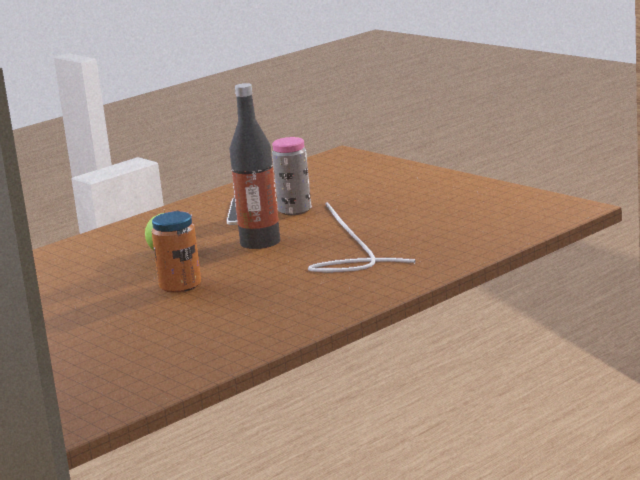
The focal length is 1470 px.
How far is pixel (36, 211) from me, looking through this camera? 615 cm
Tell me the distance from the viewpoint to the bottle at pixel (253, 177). 266 cm
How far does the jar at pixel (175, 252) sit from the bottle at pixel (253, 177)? 24 cm
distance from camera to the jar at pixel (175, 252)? 250 cm
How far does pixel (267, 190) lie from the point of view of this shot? 268 cm
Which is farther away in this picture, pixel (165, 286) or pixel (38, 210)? pixel (38, 210)
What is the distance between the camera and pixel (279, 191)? 286 cm
